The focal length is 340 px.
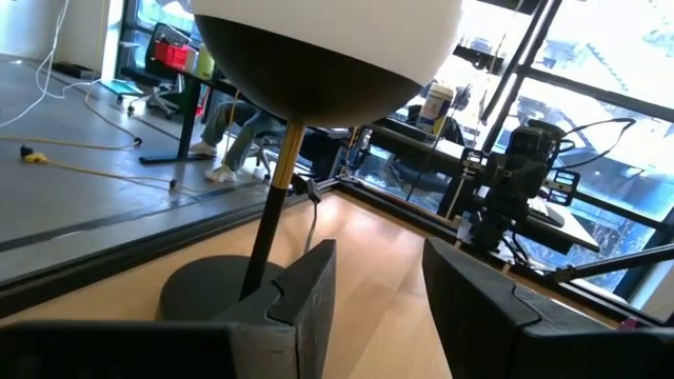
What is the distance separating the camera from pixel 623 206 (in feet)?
10.175

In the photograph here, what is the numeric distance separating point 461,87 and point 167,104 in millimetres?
3286

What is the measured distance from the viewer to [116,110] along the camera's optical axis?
3.773m

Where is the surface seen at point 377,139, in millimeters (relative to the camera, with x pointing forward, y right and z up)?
(1163, 128, 182)

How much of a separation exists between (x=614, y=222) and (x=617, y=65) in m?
1.408

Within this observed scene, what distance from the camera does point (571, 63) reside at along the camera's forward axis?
9.753ft

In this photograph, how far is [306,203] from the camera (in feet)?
2.263

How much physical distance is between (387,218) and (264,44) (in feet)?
2.031

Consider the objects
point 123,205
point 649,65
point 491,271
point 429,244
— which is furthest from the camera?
point 649,65

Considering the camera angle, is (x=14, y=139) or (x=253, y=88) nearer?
(x=253, y=88)

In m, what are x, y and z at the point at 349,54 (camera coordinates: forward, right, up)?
(0.184, 0.005, 0.075)

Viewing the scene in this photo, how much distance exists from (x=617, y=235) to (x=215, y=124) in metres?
3.951

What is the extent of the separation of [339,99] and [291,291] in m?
0.164

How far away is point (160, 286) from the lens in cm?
33.8

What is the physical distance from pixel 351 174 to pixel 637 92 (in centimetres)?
326.3

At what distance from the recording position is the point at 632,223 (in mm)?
3116

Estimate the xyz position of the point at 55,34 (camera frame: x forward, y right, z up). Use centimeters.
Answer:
(388.2, -327.1, 182.5)

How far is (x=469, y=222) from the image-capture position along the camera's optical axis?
782 millimetres

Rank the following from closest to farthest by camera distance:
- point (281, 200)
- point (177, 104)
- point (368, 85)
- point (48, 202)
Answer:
point (368, 85) < point (281, 200) < point (48, 202) < point (177, 104)

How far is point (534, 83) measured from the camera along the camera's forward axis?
10.081ft

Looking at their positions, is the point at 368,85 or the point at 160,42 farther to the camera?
the point at 160,42

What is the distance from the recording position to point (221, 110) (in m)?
3.184

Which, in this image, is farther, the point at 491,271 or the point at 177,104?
the point at 177,104
